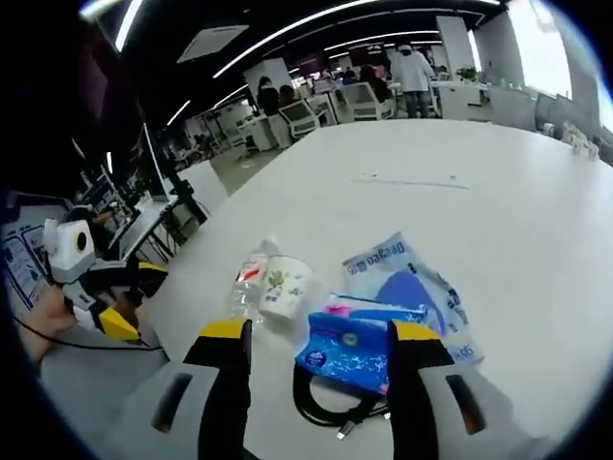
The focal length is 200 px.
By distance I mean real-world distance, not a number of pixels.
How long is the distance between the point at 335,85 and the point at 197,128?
4091 mm

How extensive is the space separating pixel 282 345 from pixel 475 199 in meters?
0.432

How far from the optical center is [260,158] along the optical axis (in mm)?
3780

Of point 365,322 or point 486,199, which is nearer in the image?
point 365,322

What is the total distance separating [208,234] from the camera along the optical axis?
0.569 meters

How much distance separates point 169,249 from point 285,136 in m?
2.779

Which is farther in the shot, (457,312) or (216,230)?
(216,230)

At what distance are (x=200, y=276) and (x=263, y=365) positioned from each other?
0.286 m

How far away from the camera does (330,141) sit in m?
0.806

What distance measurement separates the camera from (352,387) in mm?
174

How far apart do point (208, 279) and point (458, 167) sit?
659mm

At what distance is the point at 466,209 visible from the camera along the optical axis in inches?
11.63

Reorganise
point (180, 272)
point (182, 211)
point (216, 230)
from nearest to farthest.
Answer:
point (180, 272)
point (216, 230)
point (182, 211)

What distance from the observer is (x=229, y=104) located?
474.3 cm

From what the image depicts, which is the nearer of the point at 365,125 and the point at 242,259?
the point at 242,259

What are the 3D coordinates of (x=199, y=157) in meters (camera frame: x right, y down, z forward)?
(-3.105, -2.083, 5.033)

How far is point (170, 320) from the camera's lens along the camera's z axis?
1.159 ft

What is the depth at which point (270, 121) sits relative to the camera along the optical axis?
10.786 feet

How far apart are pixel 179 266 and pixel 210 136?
19.035 feet

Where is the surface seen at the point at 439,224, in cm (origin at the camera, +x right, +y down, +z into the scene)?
(22.8, -1.1, 30.0)

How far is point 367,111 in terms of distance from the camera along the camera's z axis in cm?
225.6

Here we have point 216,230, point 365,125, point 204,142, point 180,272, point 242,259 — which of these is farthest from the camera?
point 204,142

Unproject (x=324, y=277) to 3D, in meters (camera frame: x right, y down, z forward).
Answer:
(0.028, 0.074, 0.312)
